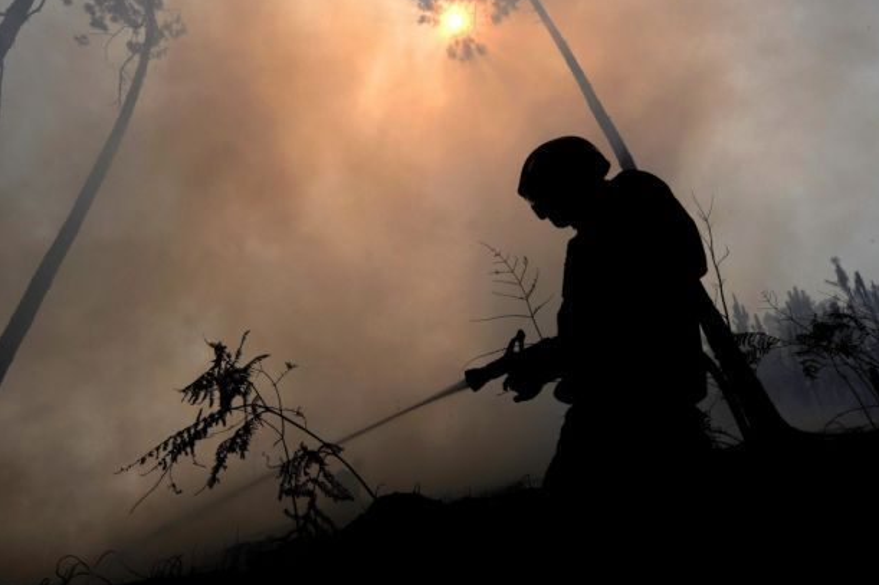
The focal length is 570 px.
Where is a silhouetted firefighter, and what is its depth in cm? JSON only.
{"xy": [615, 319], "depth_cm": 174.6}
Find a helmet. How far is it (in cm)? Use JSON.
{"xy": [563, 167], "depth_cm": 187.3}
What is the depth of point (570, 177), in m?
1.874
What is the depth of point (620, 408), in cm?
169.0
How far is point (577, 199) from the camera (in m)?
1.885
